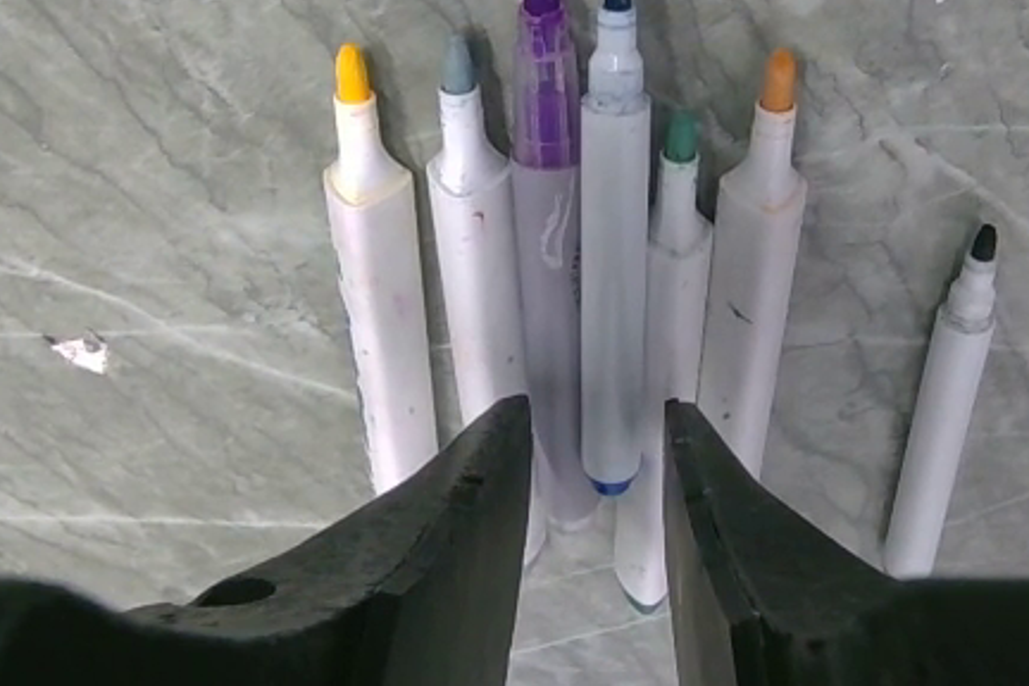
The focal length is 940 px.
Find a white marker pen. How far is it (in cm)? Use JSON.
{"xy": [372, 196], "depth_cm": 13.1}
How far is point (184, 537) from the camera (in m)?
0.20
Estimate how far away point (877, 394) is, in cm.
16.7
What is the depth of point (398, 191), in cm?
13.3
